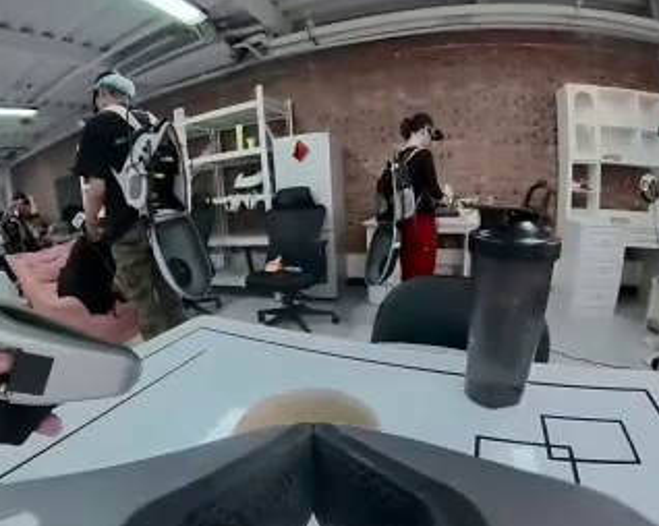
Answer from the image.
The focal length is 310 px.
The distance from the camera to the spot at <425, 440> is 11.1 inches.
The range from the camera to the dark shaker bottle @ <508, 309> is 11.1 inches.
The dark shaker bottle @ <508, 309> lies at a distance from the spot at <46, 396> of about 13.9 inches.
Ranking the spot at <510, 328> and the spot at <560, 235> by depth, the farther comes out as the spot at <560, 235>.
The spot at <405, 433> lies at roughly 11.5 inches from the camera.
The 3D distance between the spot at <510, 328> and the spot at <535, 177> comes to 123.1 inches.
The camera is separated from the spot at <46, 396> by 4.3 inches.
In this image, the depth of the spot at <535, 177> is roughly 105.4 inches.
